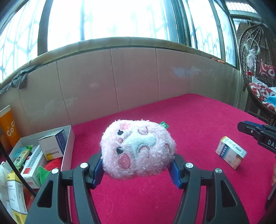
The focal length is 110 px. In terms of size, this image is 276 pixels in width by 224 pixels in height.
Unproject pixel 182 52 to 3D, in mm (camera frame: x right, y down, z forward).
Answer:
(241, -340, 446)

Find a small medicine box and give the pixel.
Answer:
[231, 154]

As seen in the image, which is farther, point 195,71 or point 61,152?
point 195,71

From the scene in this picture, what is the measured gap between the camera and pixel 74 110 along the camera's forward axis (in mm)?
336

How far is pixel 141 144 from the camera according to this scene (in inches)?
3.20

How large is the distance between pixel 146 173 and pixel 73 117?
1.187ft

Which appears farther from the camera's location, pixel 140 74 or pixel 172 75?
pixel 172 75

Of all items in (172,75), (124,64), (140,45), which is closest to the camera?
(124,64)

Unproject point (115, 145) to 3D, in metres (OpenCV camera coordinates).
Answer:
(-0.017, 0.023, 0.080)

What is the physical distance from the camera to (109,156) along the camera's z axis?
7.8 cm

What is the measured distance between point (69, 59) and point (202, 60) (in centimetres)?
74.0

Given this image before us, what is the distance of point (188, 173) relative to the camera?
0.066 metres

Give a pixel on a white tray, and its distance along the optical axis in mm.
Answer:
(68, 149), 195 mm

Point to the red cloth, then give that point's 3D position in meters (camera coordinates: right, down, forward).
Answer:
(189,117), at (0.176, 0.002, 0.323)

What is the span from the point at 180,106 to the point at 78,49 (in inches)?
17.91

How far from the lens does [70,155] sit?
0.203 metres

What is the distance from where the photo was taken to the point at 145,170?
0.247ft

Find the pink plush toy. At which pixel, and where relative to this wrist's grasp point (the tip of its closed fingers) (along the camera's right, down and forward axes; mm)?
[138,149], offset (1, -9, -52)

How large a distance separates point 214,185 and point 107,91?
15.16 inches

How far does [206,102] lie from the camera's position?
417mm

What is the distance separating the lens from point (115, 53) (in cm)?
32.8
